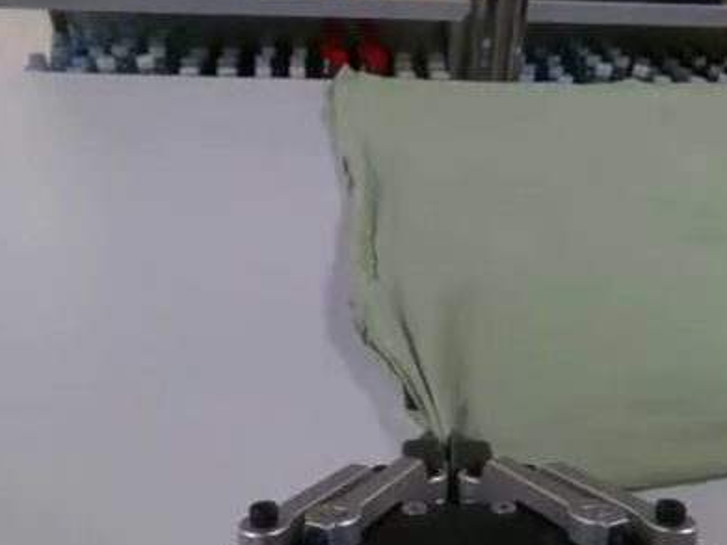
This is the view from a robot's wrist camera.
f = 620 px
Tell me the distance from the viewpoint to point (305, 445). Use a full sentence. Along the camera's viewing axis, point (305, 445) is 238 mm out.
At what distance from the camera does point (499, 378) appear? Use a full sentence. Seen from the camera, point (499, 378) lies at a depth of 256 mm.
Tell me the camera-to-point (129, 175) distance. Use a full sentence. Point (129, 175) has a depth from the camera of 414 mm.
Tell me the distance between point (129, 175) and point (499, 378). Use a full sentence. Going straight from point (129, 175) to point (499, 378) covers 283 mm.
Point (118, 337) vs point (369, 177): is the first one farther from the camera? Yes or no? no
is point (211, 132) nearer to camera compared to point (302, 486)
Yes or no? no
